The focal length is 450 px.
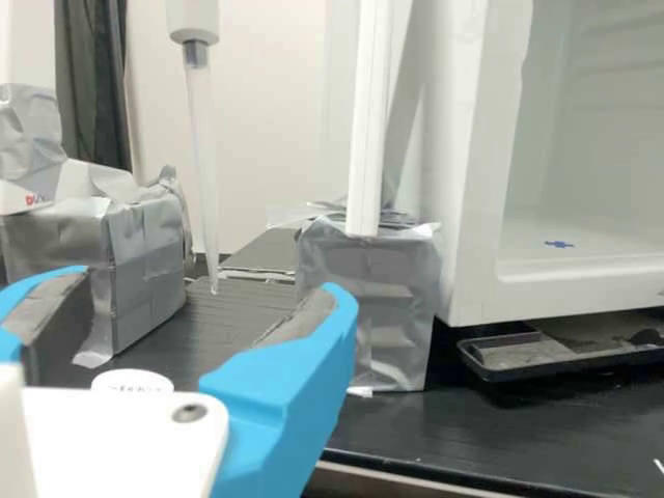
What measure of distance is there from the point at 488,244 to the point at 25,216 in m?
0.338

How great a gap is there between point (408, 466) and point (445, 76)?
0.247 metres

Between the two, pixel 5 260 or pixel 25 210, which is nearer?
pixel 25 210

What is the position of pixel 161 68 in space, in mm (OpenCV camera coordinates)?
(-459, -474, 1201)

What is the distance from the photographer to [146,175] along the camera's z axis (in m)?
1.291

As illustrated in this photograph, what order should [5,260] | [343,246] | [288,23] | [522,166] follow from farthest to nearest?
[288,23] → [522,166] → [5,260] → [343,246]

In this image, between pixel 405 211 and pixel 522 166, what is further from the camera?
pixel 522 166

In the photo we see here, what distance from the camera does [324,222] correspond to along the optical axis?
283 mm

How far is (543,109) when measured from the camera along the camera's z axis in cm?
61.9

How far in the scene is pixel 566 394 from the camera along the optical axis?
0.311 metres

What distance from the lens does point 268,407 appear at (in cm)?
7.3

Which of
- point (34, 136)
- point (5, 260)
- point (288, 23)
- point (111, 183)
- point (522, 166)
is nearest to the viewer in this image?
point (34, 136)

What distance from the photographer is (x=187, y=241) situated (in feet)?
1.517

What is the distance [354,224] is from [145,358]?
0.663 ft

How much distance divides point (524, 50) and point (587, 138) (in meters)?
0.352

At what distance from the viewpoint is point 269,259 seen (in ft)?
2.047

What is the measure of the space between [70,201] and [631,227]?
1.790 ft

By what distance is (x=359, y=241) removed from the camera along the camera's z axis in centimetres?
28.6

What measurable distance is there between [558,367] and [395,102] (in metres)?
0.240

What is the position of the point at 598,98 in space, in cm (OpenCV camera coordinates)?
(32.2, -18.6, 56.2)

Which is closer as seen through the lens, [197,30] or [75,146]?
[197,30]

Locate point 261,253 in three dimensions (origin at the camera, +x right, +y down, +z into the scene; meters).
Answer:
(-0.107, 0.007, 0.651)

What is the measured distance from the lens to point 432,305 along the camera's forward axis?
299 millimetres
